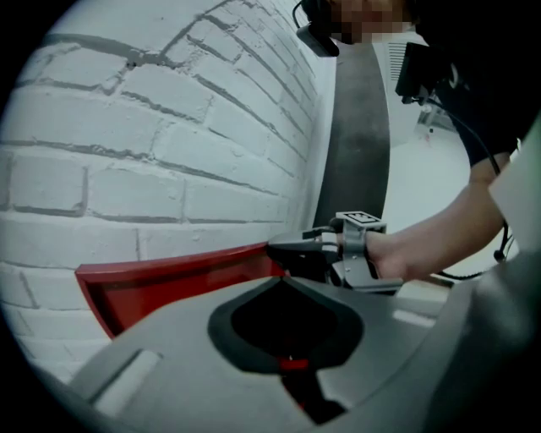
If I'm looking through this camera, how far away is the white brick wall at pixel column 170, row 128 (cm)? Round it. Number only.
10
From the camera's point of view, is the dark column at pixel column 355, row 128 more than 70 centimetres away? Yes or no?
No.
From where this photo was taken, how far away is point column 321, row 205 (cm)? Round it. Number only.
42
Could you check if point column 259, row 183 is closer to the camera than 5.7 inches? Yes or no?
No.
